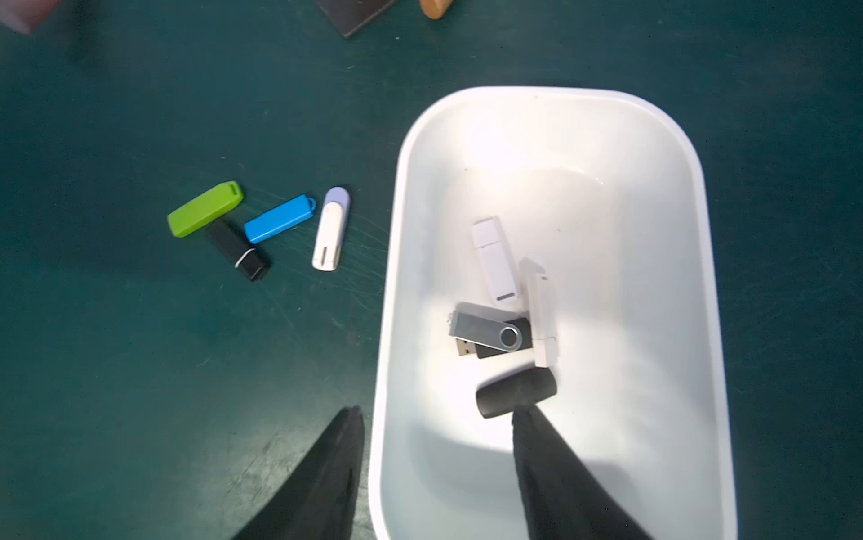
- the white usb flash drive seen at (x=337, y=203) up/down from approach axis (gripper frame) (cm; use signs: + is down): -2
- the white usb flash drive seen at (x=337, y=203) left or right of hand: left
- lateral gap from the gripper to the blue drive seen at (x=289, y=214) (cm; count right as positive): -11
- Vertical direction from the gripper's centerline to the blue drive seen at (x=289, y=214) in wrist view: up
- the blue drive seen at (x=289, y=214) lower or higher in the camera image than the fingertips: higher
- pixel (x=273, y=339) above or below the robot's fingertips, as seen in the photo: above
